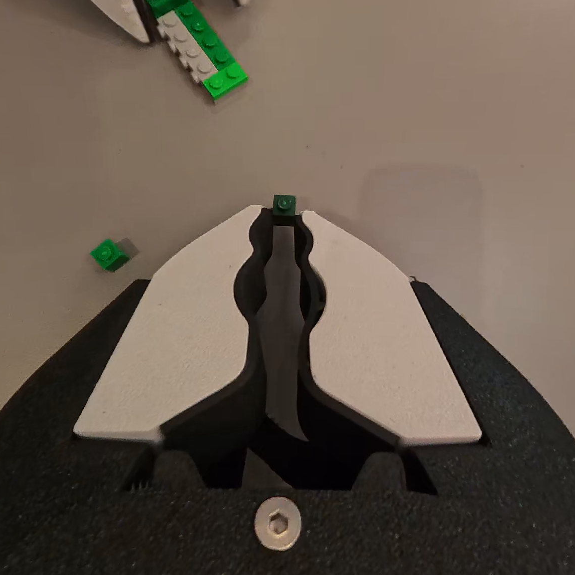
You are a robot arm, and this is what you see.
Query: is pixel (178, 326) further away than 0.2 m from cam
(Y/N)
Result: N
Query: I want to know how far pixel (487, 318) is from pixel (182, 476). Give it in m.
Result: approximately 0.137 m
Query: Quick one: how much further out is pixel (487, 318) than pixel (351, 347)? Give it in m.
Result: approximately 0.080 m
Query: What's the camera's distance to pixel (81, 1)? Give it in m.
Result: approximately 0.153 m
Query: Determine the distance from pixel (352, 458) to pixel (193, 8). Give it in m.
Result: approximately 0.167 m
